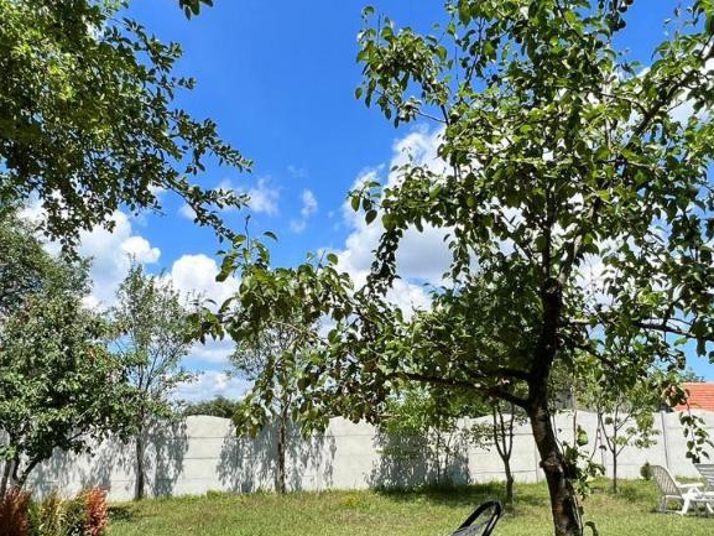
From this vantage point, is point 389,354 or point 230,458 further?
point 230,458

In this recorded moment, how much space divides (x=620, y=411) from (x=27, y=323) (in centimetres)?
1215

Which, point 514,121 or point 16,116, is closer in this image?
point 514,121

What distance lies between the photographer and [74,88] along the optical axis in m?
4.63

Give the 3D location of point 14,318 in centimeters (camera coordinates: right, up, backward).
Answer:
(-558, -88, -1054)

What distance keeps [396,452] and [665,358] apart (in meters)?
12.5

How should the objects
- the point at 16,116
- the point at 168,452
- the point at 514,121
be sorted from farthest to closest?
1. the point at 168,452
2. the point at 16,116
3. the point at 514,121

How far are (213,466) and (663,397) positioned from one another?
12353mm

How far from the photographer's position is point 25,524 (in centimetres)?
674

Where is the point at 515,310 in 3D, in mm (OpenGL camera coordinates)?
(705, -200, -2864)

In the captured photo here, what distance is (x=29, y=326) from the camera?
32.9 feet

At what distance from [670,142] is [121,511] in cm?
1155

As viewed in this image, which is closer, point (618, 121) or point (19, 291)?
point (618, 121)

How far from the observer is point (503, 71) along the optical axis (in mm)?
2826

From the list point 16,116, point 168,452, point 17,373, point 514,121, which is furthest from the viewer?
point 168,452

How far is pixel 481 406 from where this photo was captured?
7.52 metres

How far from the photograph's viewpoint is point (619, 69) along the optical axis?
2630 millimetres

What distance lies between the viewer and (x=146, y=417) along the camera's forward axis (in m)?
13.4

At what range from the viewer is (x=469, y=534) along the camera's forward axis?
2.60 metres

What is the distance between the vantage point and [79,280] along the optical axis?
53.2ft

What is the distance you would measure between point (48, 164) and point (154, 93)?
3.09 feet

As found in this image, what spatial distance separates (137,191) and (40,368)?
5741 mm

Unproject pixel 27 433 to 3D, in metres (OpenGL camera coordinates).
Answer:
(-4.78, -2.45, -9.24)
